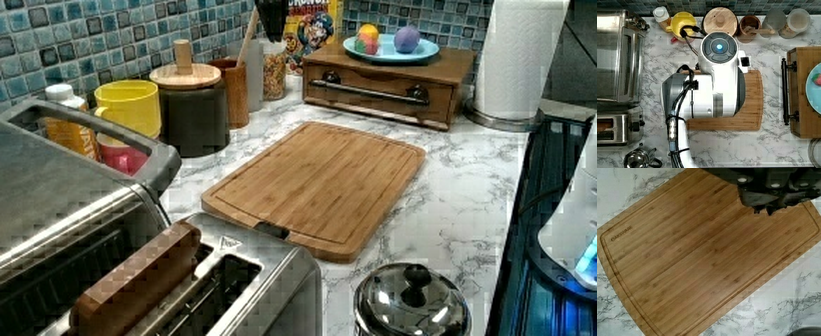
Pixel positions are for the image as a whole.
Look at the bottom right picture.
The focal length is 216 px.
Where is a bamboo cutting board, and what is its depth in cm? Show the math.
Position in the image: (707, 259)
Opposite edges: (667, 182), (747, 296)
Size in pixels = sqrt((747 - 667)^2 + (296 - 182)^2) = 139 px
True size ≈ 29.3 cm
Depth = focal length * true size / size in pixels = 216 * 29.3 / 139 = 45.5 cm
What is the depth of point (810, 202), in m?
0.44
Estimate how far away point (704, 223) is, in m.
0.44
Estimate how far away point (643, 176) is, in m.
0.49
